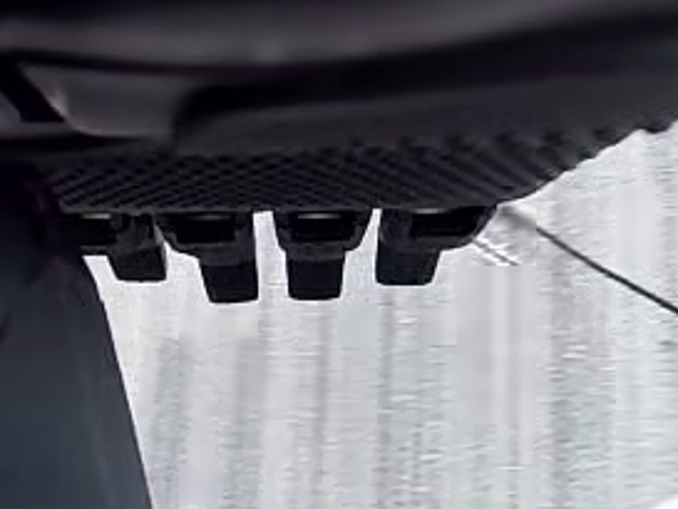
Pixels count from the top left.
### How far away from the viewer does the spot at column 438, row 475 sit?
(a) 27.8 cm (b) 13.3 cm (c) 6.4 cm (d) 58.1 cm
d

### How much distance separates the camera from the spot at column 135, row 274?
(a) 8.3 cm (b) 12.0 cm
b

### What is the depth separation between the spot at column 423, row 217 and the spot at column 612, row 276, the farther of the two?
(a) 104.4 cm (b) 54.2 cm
b

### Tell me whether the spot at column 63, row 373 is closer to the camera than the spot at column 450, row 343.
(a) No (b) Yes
b

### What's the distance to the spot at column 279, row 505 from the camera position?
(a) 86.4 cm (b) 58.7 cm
b

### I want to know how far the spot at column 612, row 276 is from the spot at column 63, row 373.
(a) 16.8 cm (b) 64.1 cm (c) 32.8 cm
b

